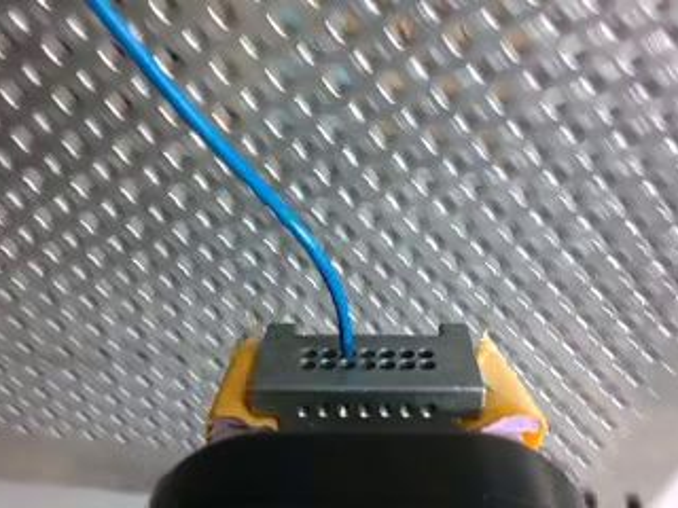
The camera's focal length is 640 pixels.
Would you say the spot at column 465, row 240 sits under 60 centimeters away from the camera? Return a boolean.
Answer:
True
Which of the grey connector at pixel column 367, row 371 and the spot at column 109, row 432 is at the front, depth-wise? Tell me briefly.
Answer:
The grey connector at pixel column 367, row 371, it seems.
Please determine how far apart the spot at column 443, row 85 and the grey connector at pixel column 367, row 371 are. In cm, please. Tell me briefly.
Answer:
About 14.0 centimeters.
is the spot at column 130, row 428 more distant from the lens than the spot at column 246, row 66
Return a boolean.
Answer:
True
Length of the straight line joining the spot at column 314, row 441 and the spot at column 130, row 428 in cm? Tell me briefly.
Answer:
About 33.4 centimeters, straight-line.
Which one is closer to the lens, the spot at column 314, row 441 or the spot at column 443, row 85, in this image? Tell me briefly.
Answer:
The spot at column 314, row 441, it seems.
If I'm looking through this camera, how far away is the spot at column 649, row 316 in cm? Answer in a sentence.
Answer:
The camera is 30.0 centimeters from the spot at column 649, row 316.
